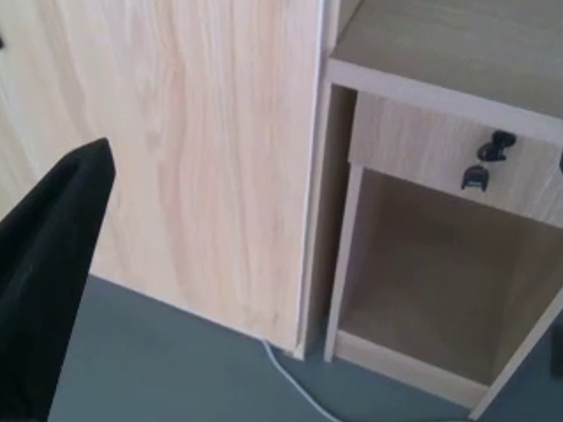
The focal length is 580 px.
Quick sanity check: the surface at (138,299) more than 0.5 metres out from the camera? Yes
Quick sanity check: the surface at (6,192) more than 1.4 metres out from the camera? No
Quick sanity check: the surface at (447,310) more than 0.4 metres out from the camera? Yes
